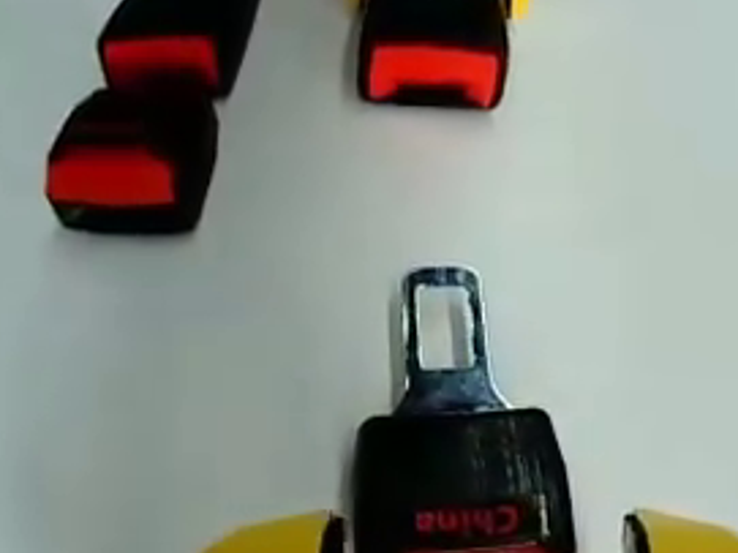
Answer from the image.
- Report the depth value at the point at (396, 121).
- 19.6 cm.
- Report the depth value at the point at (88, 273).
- 16.9 cm.
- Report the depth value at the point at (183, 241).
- 17.5 cm.
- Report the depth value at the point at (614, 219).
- 17.9 cm.
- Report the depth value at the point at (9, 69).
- 21.6 cm.
